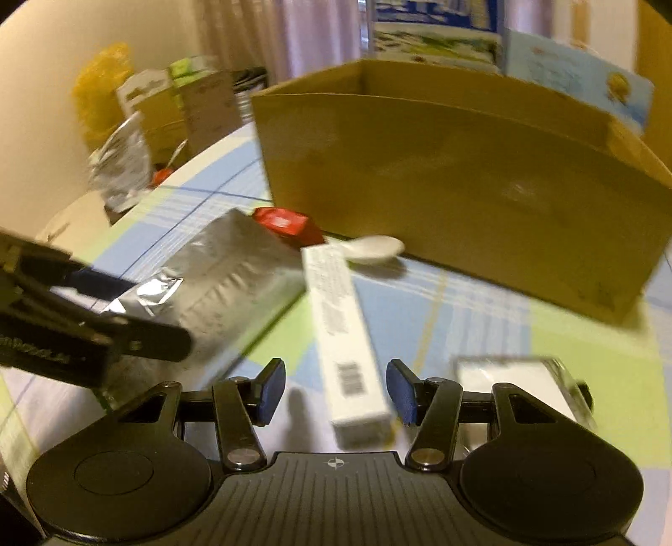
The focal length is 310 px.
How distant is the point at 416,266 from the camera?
0.249 meters

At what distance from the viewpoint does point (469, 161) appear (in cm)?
16.9

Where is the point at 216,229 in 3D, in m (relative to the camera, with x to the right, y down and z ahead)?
(-0.080, -0.042, 0.203)

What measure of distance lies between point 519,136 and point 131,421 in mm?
214

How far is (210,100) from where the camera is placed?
3.359 ft

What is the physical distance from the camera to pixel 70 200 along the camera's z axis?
1148 mm

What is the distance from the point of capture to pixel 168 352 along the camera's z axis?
13.9cm

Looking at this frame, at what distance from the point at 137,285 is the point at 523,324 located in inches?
10.27

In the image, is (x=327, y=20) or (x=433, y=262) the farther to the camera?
(x=327, y=20)

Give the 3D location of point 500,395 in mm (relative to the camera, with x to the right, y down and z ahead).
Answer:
(49, 30, 79)

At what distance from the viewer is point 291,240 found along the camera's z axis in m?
0.238

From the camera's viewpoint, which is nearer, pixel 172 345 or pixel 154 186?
pixel 172 345

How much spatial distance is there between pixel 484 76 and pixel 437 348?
31.0 centimetres

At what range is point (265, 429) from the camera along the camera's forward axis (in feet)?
0.542

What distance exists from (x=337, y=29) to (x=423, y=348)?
1540 mm

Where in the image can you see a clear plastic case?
[512, 378]

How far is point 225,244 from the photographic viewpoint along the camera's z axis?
0.199 metres
